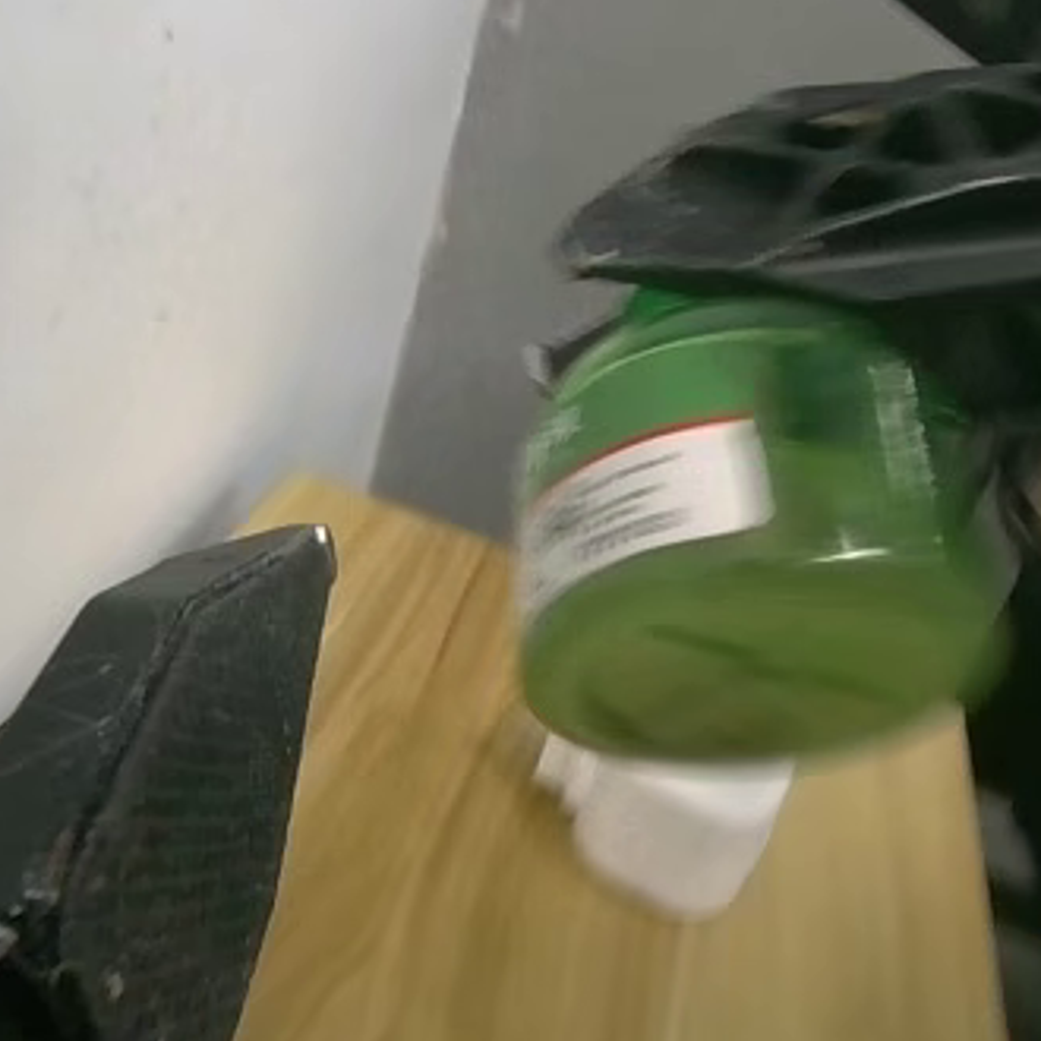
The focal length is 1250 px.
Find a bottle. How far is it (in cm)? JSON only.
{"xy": [761, 575], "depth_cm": 11.2}
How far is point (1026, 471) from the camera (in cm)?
14.4
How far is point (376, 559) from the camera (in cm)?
48.3
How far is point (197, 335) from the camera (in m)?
0.427
